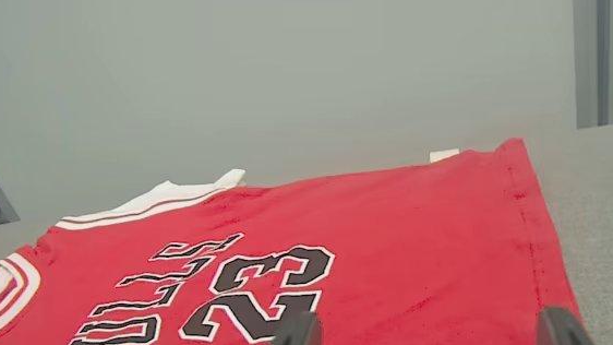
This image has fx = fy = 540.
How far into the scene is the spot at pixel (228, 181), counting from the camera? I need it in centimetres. 53.6 centimetres
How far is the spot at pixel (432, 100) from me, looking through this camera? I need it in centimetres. 79.6 centimetres
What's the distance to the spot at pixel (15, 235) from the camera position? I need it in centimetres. 57.7 centimetres
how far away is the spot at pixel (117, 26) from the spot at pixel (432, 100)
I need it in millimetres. 449 millimetres
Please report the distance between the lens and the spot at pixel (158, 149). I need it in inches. 36.7 inches
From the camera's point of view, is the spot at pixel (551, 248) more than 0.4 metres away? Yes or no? no
